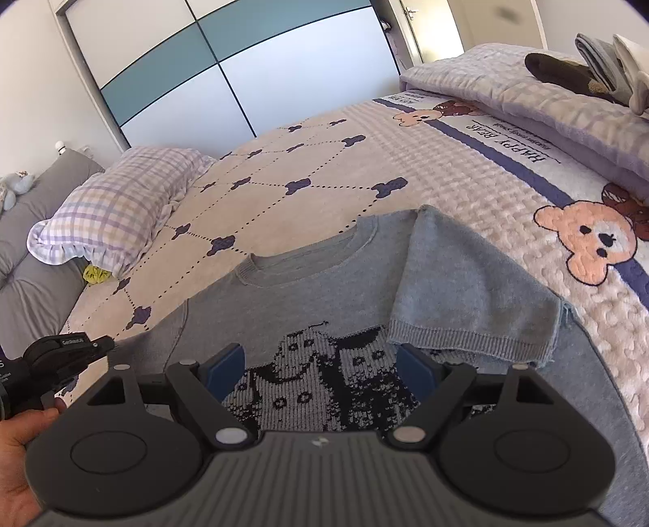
Question: Depth estimate for the spot at pixel x=420, y=238, please.
[A] 173 mm
[B] 96 mm
[C] 314 mm
[D] 53 mm
Answer: C

Question: Which one is deeper in the image, the spot at pixel x=105, y=213 or the spot at pixel x=551, y=321?
[A] the spot at pixel x=105, y=213
[B] the spot at pixel x=551, y=321
Answer: A

Question: What's the camera's distance to the spot at pixel x=300, y=43?
[A] 1902 mm
[B] 1222 mm
Answer: B

